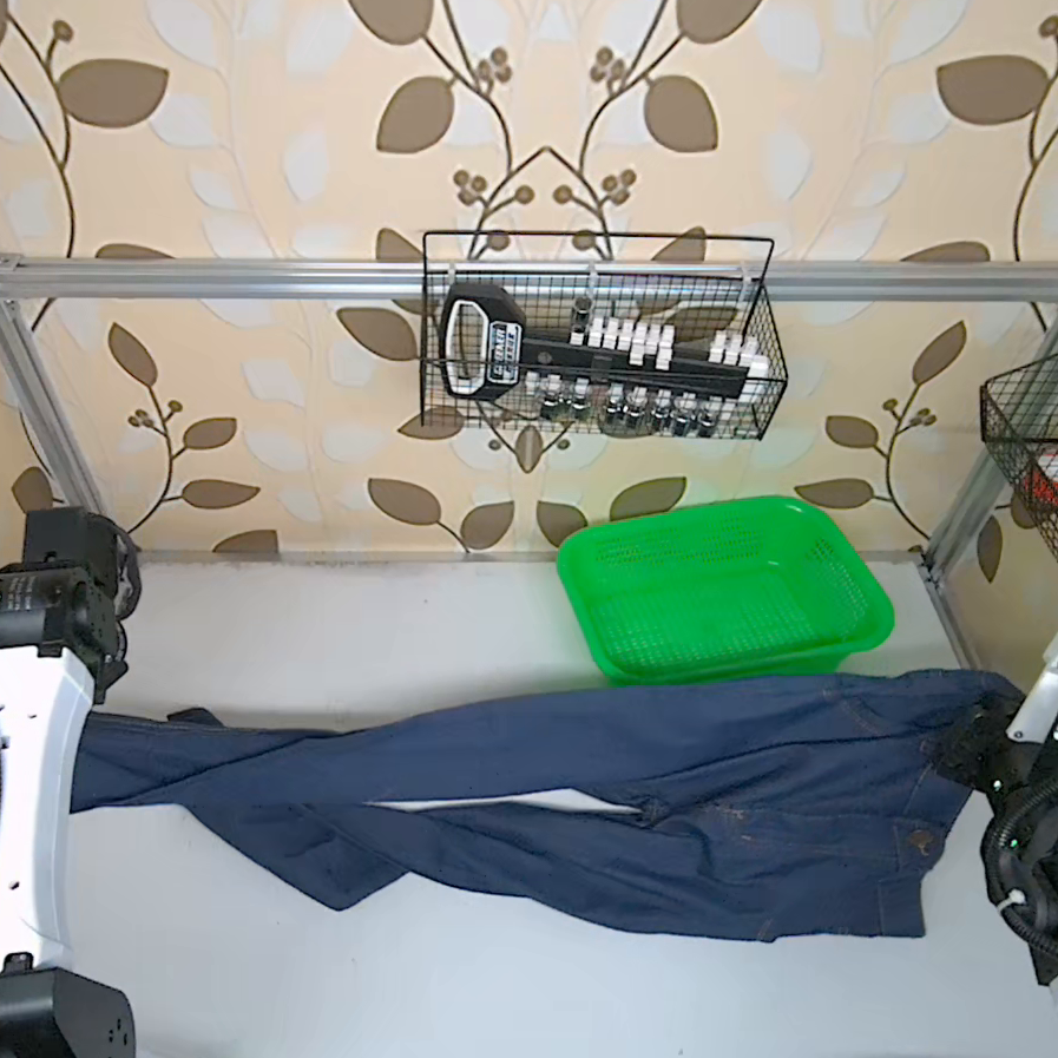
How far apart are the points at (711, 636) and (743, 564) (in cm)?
13.7
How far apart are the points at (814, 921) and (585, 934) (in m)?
0.228
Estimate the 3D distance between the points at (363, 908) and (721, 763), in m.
0.396
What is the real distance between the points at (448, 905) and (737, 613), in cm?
55.4
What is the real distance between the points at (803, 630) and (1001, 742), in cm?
50.6
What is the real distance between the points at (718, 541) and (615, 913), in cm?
54.5
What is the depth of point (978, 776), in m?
0.654
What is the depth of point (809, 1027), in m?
0.872
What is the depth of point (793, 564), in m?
1.186
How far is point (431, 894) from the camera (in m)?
0.914
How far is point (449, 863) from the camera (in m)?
0.921
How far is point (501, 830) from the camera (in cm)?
92.9
